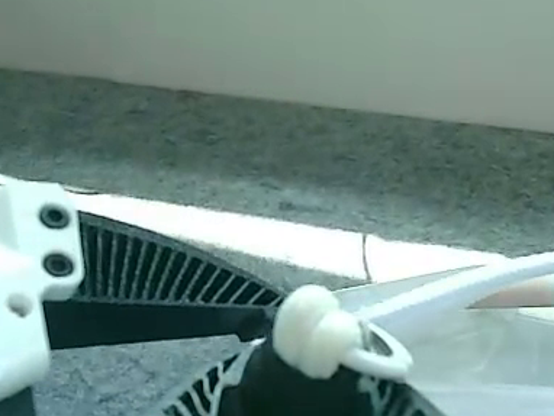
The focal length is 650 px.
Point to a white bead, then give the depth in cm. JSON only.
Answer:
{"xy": [319, 331], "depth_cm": 10.8}

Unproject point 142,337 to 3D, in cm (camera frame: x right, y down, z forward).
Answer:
(-3.3, 3.2, 16.5)

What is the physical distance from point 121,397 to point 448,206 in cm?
23.3

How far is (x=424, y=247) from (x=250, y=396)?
0.29 meters

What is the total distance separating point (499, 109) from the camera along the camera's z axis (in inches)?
19.33

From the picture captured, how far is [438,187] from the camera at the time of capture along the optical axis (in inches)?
17.24

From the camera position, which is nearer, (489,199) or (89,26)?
(489,199)

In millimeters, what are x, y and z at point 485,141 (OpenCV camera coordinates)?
(155, -50, 481)

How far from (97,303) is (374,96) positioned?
1.314 feet

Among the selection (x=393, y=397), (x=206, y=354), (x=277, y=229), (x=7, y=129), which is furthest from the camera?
(x=7, y=129)

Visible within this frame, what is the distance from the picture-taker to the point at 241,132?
51.1 centimetres

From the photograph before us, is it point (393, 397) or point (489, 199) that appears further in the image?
point (489, 199)

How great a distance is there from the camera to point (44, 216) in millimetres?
152

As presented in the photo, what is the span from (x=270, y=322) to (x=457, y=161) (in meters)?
0.32

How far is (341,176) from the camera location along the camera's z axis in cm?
45.7

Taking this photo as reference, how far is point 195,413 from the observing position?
11.1 cm

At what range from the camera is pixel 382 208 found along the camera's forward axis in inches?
16.76

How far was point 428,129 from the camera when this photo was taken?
497mm
